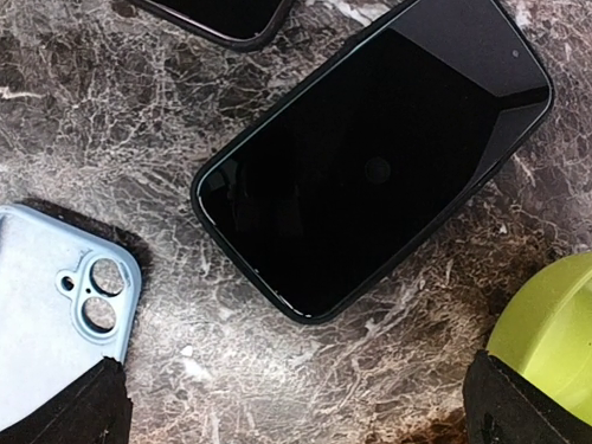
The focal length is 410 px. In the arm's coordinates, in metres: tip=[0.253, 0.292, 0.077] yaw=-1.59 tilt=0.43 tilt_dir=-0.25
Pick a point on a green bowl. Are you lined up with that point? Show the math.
Green bowl: pixel (590, 330)
Where the gripper would land: (284, 314)
Error right in the image ≈ 0.150 m
Error up in the image ≈ -0.025 m
Image right, in the arm's axes = (cos(yaw), sin(yaw)) = (cos(-1.59), sin(-1.59)) = (-0.019, -1.000)
Image up, in the arm's axes = (-sin(yaw), cos(yaw)) = (1.000, -0.019)
Move = error right × image right + error up × image up = 0.150 × (-0.019, -1.000) + (-0.025) × (1.000, -0.019) = (-0.028, -0.150) m
New position = tip + move = (0.253, 0.292) + (-0.028, -0.150) = (0.225, 0.142) m
Length of the move = √((-0.028)² + (-0.150)²) = 0.153 m
Lined up (within 0.02 m)? 0.153 ≥ 0.02, so no
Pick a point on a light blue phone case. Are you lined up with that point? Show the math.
Light blue phone case: pixel (36, 342)
Where the gripper would land: (284, 314)
Error right in the image ≈ -0.114 m
Error up in the image ≈ -0.021 m
Image right, in the arm's axes = (cos(yaw), sin(yaw)) = (cos(-1.59), sin(-1.59)) = (-0.019, -1.000)
Image up, in the arm's axes = (-sin(yaw), cos(yaw)) = (1.000, -0.019)
Move = error right × image right + error up × image up = -0.114 × (-0.019, -1.000) + (-0.021) × (1.000, -0.019) = (-0.019, 0.114) m
New position = tip + move = (0.253, 0.292) + (-0.019, 0.114) = (0.234, 0.406) m
Length of the move = √((-0.019)² + 0.114²) = 0.116 m
Lined up (within 0.02 m)? 0.116 ≥ 0.02, so no
